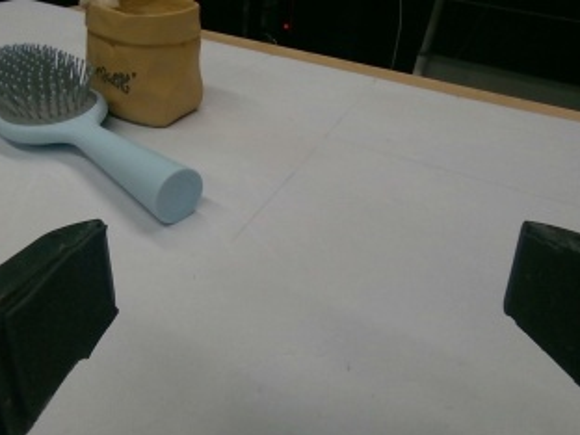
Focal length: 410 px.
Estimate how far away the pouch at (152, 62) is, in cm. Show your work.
True size ≈ 7.3 cm
Edge pixels: (92, 65), (198, 61)
Size in pixels = √((198 - 92)² + (65 - 61)²) = 106 px
Distance = focal length × true size / size in pixels = 410 × 7.3 / 106 = 28.2 cm
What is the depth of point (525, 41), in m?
1.394
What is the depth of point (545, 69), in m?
1.401
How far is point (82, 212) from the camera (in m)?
0.216
